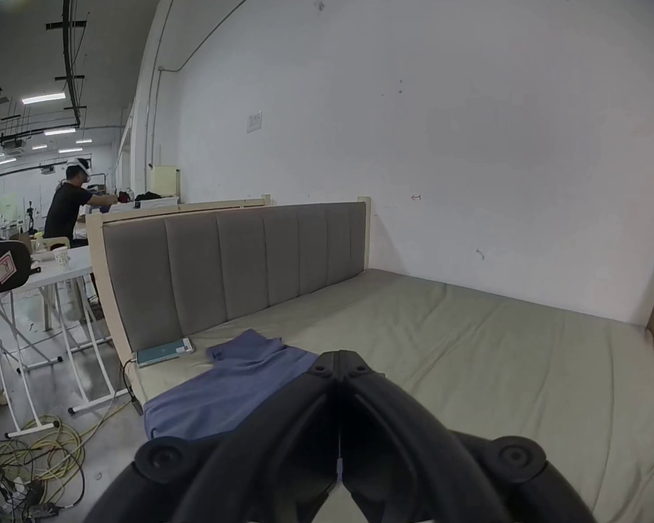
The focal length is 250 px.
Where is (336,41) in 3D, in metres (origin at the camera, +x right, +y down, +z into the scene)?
(0.045, -1.347, 1.161)

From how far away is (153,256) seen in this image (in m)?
0.566

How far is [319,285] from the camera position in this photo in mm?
1075

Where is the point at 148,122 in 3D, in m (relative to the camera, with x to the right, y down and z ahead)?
(-2.927, -2.202, 3.011)

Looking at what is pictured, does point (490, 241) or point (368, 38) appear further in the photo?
point (368, 38)

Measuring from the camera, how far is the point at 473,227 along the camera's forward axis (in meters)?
0.973

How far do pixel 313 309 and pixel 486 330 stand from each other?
1.914 ft

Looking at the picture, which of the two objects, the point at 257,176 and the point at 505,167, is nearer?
the point at 505,167

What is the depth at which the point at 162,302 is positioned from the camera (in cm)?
60.2

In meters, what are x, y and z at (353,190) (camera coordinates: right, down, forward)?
(0.144, -0.391, 1.343)

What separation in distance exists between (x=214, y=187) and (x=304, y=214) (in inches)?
77.02

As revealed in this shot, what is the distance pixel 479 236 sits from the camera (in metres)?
0.963

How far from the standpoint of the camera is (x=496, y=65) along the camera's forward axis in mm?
696

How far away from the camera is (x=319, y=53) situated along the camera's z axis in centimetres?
126.0

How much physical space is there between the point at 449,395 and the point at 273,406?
52.5cm

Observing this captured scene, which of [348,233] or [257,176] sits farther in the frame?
[257,176]

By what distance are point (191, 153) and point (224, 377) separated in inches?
125.40

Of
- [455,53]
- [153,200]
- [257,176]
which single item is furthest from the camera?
[153,200]

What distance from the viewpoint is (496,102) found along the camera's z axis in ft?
2.494

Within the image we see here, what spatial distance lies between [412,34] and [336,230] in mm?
1102

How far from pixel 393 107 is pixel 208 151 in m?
2.195

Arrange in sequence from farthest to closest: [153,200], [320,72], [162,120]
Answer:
[162,120]
[153,200]
[320,72]

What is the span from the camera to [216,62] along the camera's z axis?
2.132 m
